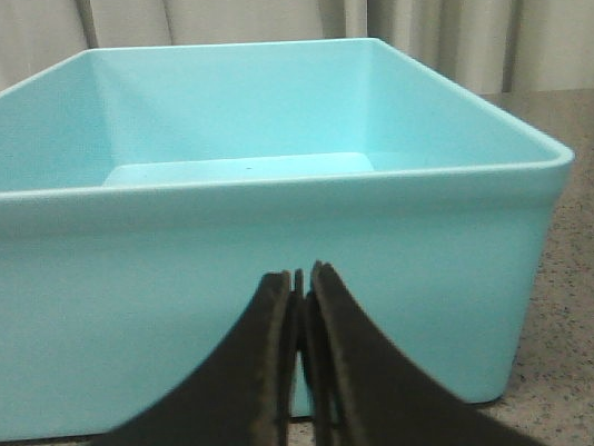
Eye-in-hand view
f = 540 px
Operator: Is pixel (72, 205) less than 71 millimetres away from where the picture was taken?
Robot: no
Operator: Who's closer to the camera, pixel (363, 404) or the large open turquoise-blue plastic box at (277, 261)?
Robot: I'd say pixel (363, 404).
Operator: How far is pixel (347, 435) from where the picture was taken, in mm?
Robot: Looks like 67 millimetres.
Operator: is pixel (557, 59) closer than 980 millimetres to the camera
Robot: yes
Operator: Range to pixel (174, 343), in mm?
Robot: It's about 189 millimetres away.
